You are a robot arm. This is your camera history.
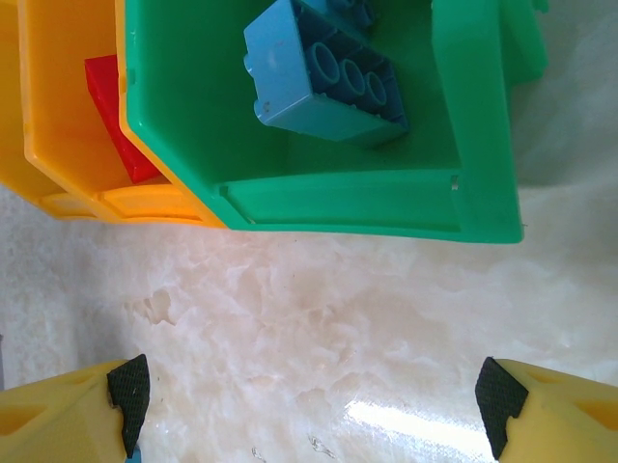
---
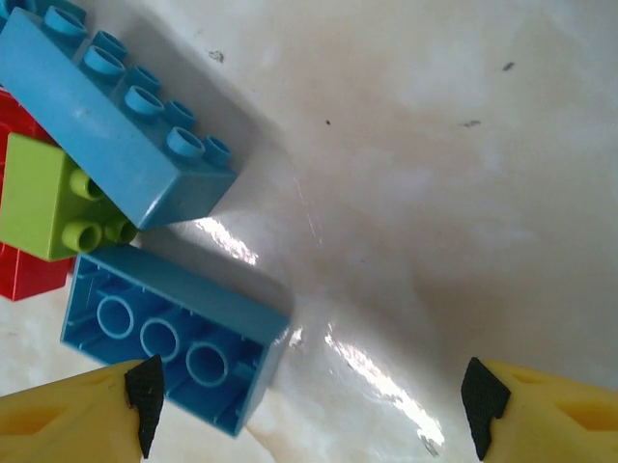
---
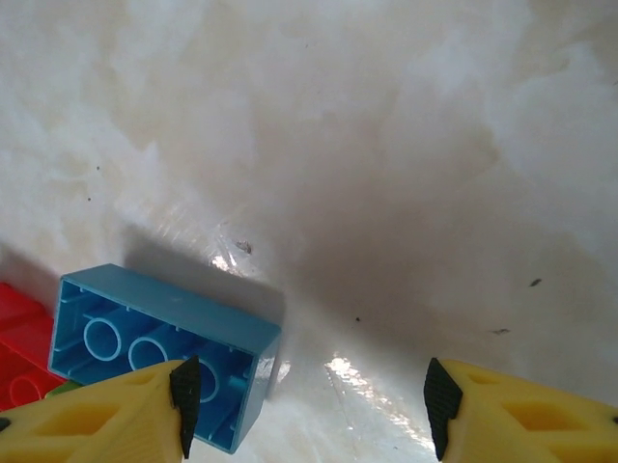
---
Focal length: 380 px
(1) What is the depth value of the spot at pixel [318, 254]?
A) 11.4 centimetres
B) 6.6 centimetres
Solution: A) 11.4 centimetres
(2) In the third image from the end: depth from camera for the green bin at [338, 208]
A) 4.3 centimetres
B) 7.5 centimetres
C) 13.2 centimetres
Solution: C) 13.2 centimetres
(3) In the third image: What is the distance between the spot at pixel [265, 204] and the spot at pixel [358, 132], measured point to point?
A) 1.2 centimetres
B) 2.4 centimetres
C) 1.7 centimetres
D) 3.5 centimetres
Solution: D) 3.5 centimetres
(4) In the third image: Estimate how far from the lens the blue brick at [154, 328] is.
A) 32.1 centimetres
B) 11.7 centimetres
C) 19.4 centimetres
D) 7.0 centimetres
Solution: B) 11.7 centimetres
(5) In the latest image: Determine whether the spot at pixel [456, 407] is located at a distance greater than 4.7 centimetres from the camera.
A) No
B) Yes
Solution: B) Yes
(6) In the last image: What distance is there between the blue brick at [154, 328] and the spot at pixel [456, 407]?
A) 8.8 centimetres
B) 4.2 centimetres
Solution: A) 8.8 centimetres
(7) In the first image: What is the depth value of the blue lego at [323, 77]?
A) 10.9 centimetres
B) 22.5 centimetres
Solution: A) 10.9 centimetres
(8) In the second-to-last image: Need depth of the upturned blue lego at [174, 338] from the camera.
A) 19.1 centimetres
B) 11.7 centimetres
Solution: B) 11.7 centimetres
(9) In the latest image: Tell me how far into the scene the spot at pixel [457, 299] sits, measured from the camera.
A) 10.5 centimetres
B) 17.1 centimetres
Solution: A) 10.5 centimetres
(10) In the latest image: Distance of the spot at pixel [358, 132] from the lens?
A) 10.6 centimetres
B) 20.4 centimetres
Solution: A) 10.6 centimetres
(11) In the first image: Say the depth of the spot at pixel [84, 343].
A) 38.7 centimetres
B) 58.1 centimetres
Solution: A) 38.7 centimetres
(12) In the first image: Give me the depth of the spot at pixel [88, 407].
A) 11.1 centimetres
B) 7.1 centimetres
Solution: B) 7.1 centimetres
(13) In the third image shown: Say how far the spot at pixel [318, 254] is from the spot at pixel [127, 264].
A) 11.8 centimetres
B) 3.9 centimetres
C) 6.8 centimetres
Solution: C) 6.8 centimetres
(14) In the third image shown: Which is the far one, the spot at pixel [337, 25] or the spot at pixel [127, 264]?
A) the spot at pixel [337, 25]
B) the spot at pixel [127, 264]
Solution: B) the spot at pixel [127, 264]
